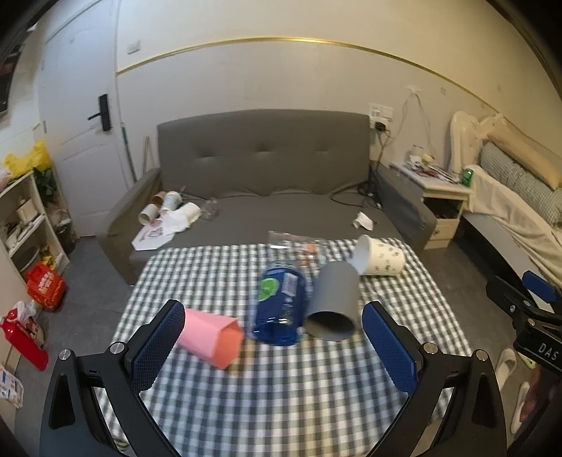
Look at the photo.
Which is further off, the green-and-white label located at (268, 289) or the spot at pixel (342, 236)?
The spot at pixel (342, 236), I'd say.
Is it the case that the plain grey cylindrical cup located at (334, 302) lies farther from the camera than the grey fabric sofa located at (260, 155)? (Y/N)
N
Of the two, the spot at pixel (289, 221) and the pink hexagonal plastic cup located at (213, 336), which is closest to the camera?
Looks like the pink hexagonal plastic cup located at (213, 336).
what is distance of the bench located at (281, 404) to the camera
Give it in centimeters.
The camera is 20.4 cm from the bench located at (281, 404).
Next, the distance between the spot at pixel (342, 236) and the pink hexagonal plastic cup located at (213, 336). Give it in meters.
Roughly 0.697 m.
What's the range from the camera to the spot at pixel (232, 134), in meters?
Around 0.987 m.
